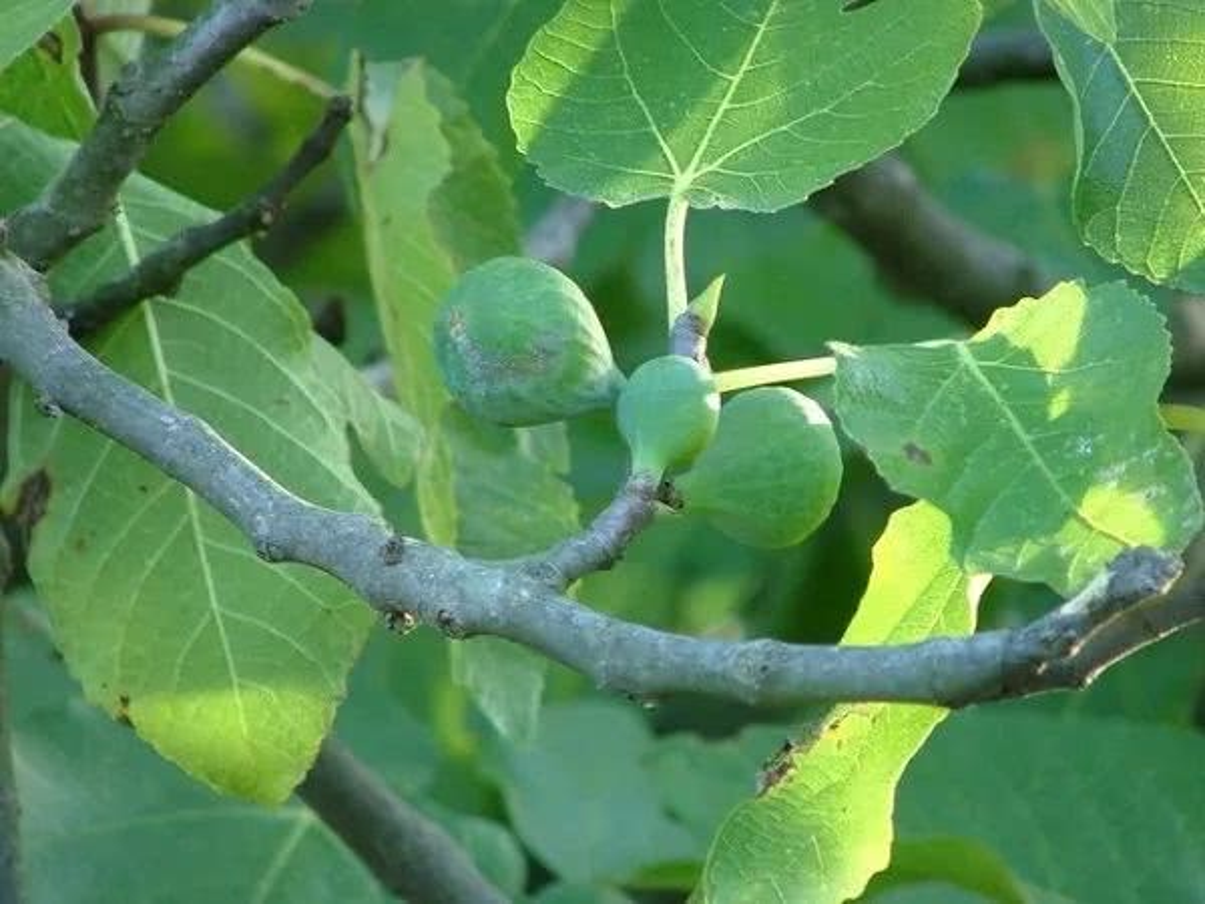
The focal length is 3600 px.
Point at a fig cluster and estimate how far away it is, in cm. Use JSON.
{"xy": [655, 406], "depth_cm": 67.9}
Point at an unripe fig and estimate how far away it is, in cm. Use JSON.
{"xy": [523, 344], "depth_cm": 70.8}
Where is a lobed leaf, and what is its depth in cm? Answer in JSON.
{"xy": [412, 272], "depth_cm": 91.1}
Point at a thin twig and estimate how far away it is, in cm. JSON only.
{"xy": [207, 234], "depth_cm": 82.7}
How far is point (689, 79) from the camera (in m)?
0.77
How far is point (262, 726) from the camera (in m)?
0.84
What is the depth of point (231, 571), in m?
0.85
